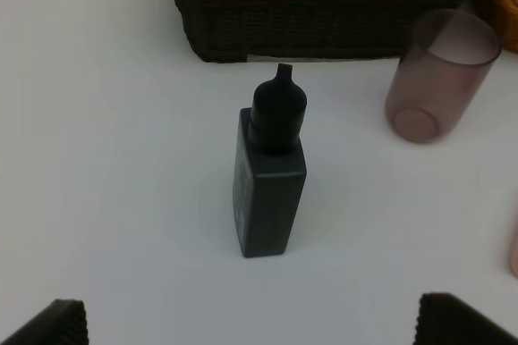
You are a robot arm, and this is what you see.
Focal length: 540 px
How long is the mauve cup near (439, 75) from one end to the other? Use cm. about 12 cm
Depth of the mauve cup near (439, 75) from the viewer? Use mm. about 427 mm
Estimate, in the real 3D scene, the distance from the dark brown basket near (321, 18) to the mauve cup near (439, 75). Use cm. about 13 cm
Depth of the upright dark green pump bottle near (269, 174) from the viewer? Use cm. about 33 cm
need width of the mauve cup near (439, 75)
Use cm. about 7 cm
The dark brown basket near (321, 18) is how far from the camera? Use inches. about 20 in
